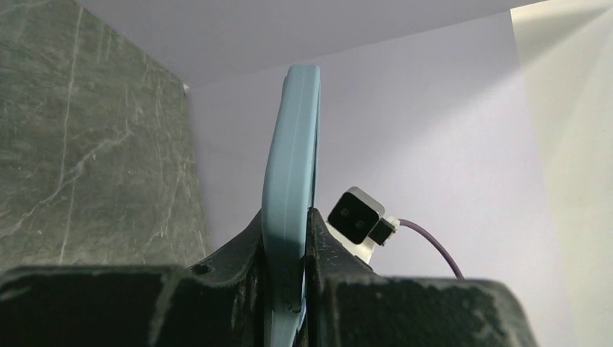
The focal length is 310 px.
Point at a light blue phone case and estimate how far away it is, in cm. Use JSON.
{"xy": [288, 198], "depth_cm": 8.4}
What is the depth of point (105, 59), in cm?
53.1
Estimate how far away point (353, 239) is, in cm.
30.5
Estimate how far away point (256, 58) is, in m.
0.786
